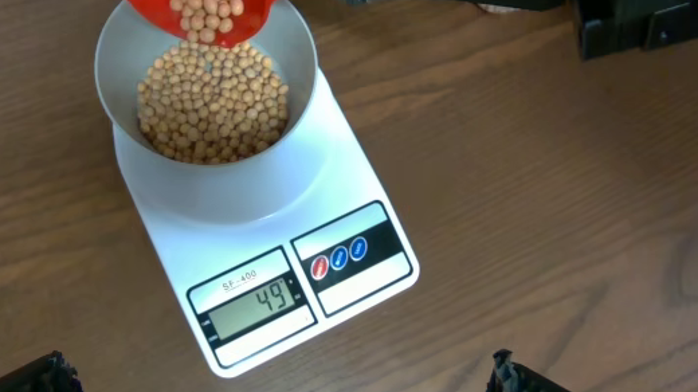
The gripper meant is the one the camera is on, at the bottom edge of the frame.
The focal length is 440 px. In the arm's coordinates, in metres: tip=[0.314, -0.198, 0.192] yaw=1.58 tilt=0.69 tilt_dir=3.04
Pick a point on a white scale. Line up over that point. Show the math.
White scale: pixel (270, 281)
Spot straight below the gripper: (257, 352)
Error right in the picture ≈ 0.007 m
Error up in the picture ≈ 0.045 m
Picture right, in the arm's axes = (cos(yaw), sin(yaw)) = (cos(1.58), sin(1.58)) = (-0.009, 1.000)
Picture up, in the arm's axes = (-sin(yaw), cos(yaw)) = (-1.000, -0.009)
Move = error right · picture right + error up · picture up = 0.007 · (-0.009, 1.000) + 0.045 · (-1.000, -0.009) = (-0.045, 0.007) m
Goal = tip + move = (0.314, -0.198) + (-0.045, 0.007) = (0.269, -0.191) m
Length of the move = √((-0.045)² + 0.007²) = 0.046 m
Lined up to begin with (within 0.02 m)? 0.046 ≥ 0.02, so no
